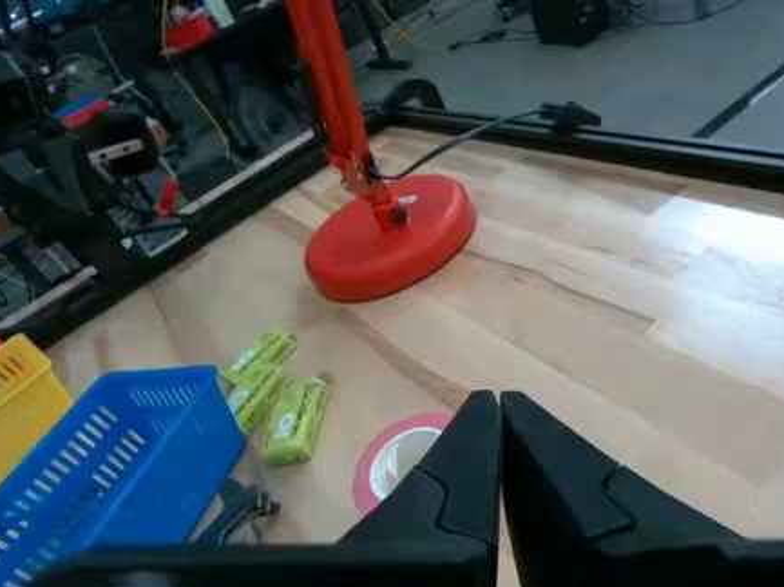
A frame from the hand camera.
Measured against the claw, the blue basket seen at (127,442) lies left.
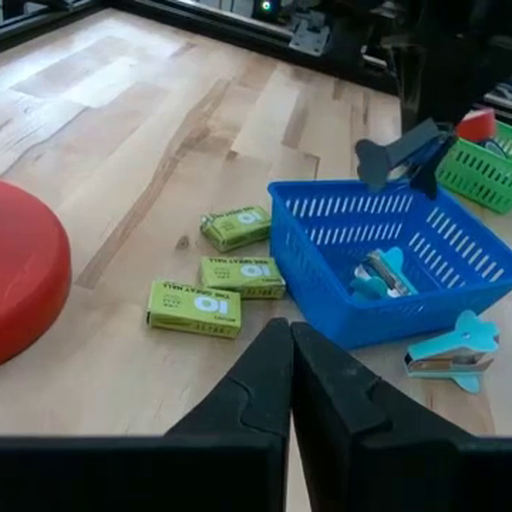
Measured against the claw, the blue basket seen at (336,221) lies right.
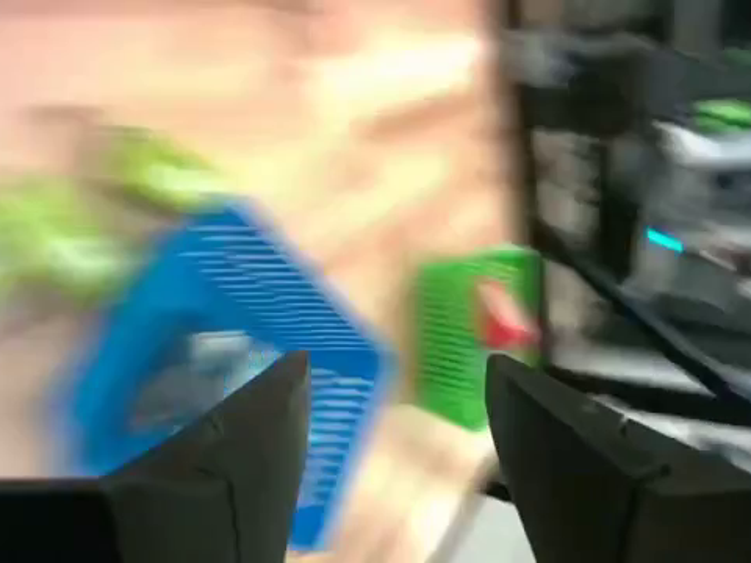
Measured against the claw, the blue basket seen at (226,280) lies left.
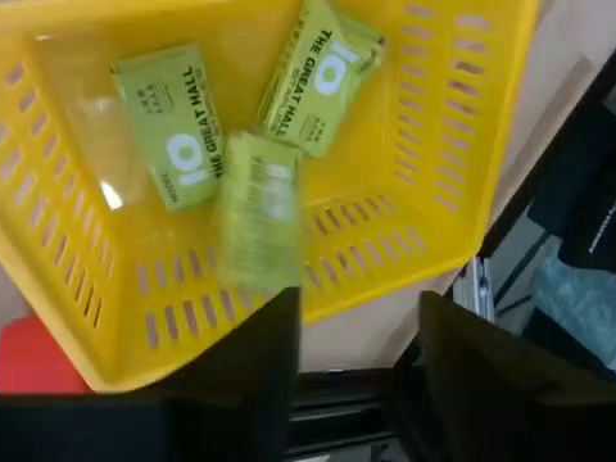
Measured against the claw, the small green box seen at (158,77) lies left.
